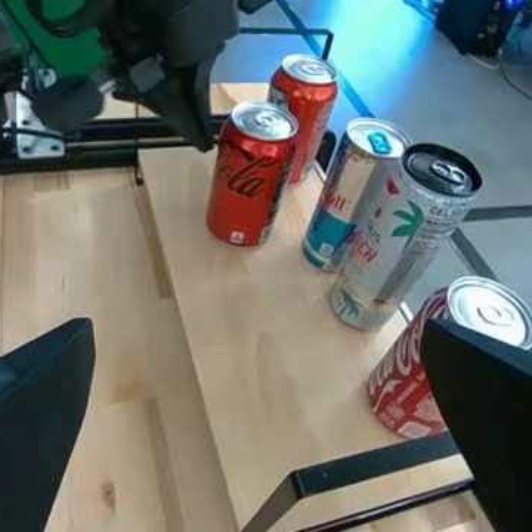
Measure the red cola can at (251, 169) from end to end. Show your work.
Real span ≈ 12.7 cm
Opposite edges: (237, 244), (265, 102)
Span in the image = √((265 − 237)² + (244 − 102)²) = 145 px
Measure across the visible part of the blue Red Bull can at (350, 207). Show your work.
Real span ≈ 13.6 cm
Opposite edges: (326, 269), (384, 122)
Span in the image = √((384 − 326)² + (269 − 122)²) = 158 px
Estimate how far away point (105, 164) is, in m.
0.569
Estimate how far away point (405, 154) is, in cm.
32.0
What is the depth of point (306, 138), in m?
0.476
